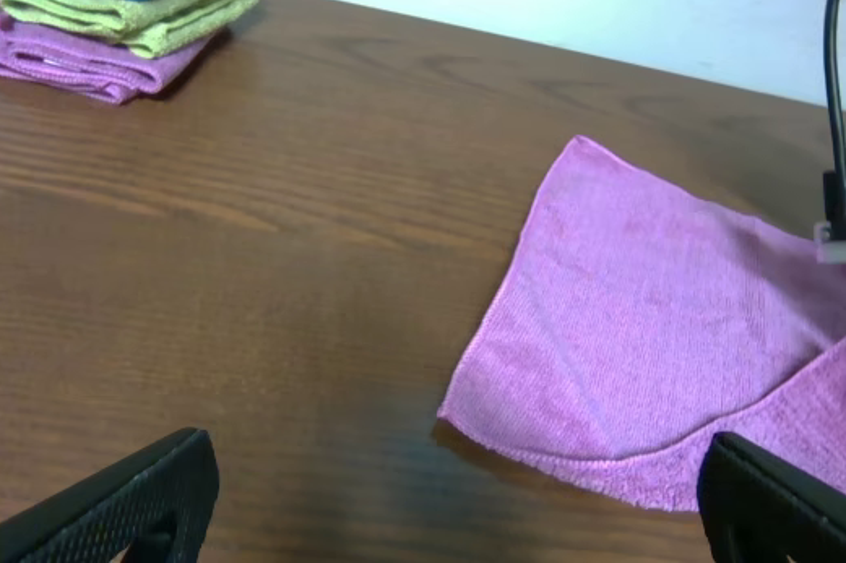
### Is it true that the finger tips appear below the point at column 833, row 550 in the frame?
No

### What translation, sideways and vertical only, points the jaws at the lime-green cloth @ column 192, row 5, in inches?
Left: 7.6 in, up: 3.1 in

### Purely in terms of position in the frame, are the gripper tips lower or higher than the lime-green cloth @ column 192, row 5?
Lower

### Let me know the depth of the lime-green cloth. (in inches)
Approx. 15.2 in

